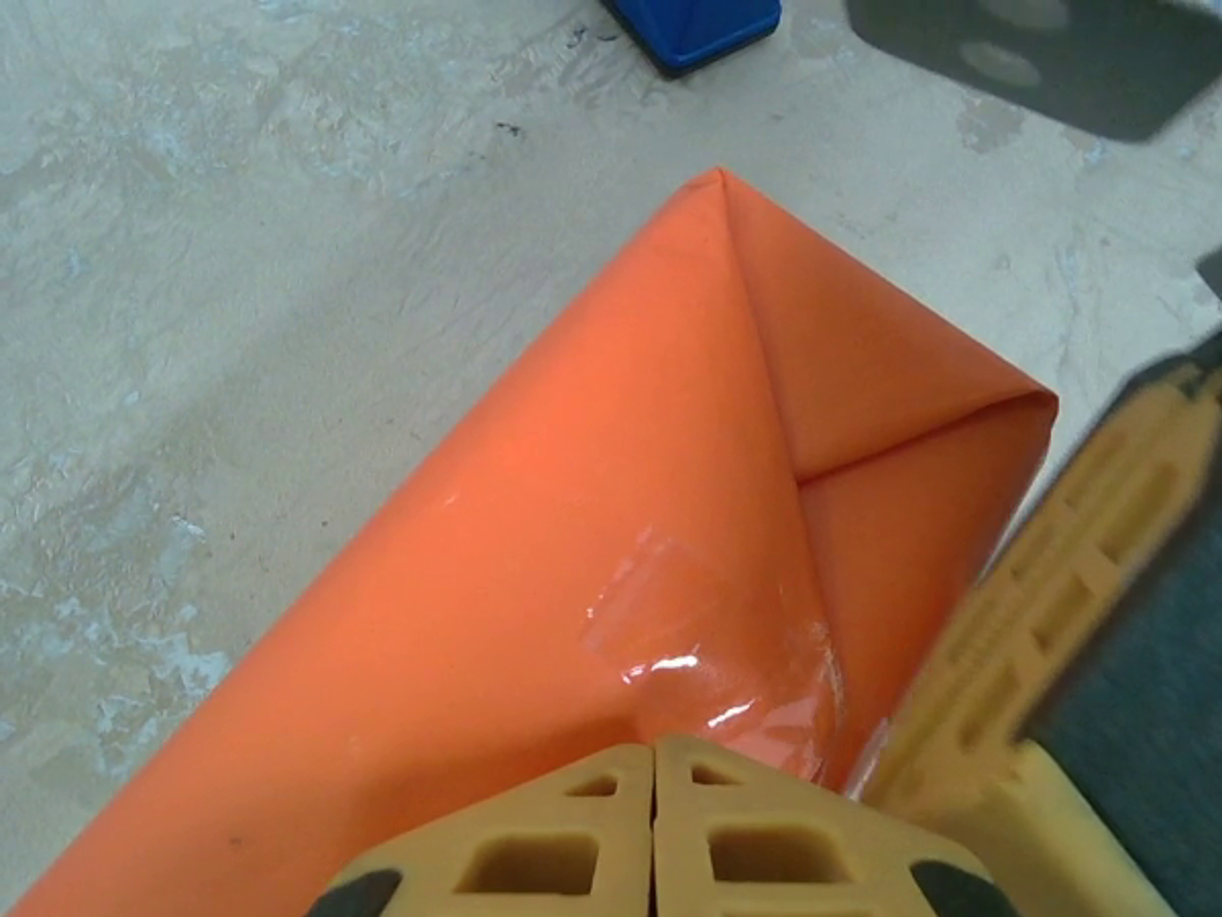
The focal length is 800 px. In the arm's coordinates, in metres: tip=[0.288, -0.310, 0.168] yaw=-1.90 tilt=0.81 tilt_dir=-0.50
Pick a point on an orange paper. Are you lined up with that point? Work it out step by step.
Orange paper: pixel (876, 347)
Where the gripper would land, going straight down: (557, 769)
Gap right in the image ≈ 0.033 m
Gap up in the image ≈ 0.059 m
Image right, in the arm's axes = (cos(yaw), sin(yaw)) = (cos(-1.90), sin(-1.90)) = (-0.323, -0.946)
Image up, in the arm's axes = (-sin(yaw), cos(yaw)) = (0.946, -0.323)
Move = gap right · image right + gap up · image up = 0.033 · (-0.323, -0.946) + 0.059 · (0.946, -0.323) = (0.045, -0.050) m
Goal = tip + move = (0.288, -0.310) + (0.045, -0.050) = (0.333, -0.360) m
Length of the move = √(0.045² + (-0.050)²) = 0.067 m
Lined up (within 0.02 m)? 0.067 ≥ 0.02, so no
